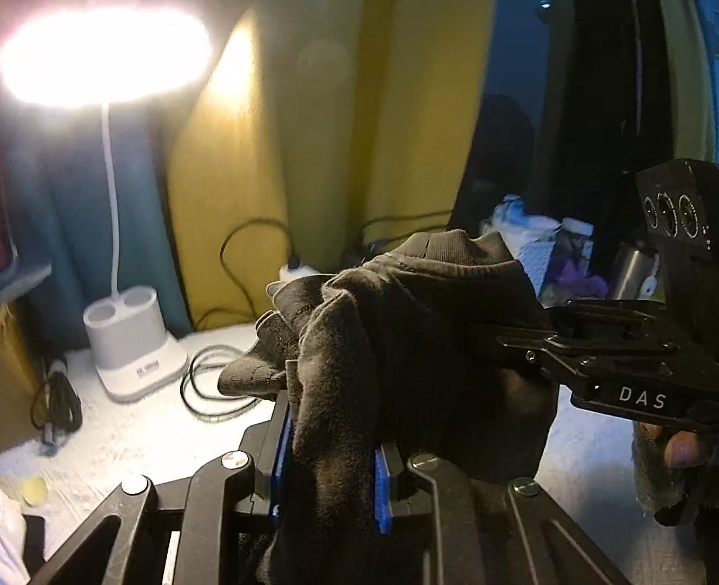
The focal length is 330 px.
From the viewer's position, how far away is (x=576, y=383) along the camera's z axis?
4.42 inches

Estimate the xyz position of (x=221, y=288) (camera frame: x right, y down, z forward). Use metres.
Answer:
(-0.161, -0.006, 0.369)

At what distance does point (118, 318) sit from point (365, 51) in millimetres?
391

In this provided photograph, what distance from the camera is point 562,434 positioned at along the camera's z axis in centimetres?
28.1

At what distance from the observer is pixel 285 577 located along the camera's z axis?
0.07 m

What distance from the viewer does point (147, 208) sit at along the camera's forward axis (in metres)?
0.27

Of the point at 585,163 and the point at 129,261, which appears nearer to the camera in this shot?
the point at 129,261

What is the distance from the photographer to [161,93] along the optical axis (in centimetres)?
21.4

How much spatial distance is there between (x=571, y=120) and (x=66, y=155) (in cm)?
101.2

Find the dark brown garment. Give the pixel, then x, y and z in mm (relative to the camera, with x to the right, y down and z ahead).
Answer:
(420, 356), at (26, 27, 138)

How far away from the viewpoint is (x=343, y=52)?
28.0 centimetres

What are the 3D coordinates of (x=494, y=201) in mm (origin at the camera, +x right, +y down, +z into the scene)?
(203, -137, 459)

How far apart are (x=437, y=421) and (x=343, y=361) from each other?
6.5cm

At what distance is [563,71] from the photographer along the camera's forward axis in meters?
0.62

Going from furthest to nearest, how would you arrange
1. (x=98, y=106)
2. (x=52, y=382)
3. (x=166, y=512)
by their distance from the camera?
1. (x=52, y=382)
2. (x=98, y=106)
3. (x=166, y=512)

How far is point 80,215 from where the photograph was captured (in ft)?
0.76

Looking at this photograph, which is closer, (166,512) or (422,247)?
(166,512)

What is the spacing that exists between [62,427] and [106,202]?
221 millimetres

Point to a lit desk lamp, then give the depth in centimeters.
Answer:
(133, 345), 29.1 centimeters

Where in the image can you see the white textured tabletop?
[128,437]
